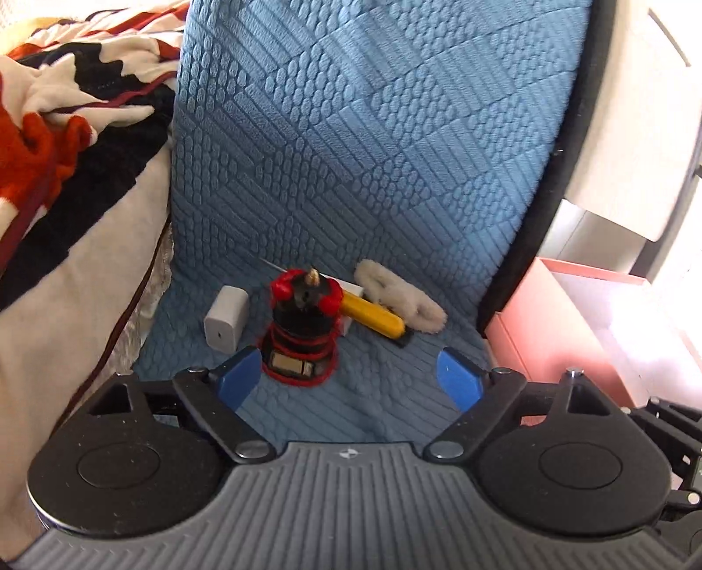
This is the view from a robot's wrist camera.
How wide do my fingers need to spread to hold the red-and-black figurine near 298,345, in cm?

5.6 centimetres.

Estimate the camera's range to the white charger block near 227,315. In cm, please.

26.4 centimetres.

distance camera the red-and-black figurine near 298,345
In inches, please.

10.5 inches.

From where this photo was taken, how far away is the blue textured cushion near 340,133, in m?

0.265 metres.

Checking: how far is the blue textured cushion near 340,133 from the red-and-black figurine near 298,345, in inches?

7.2 inches.

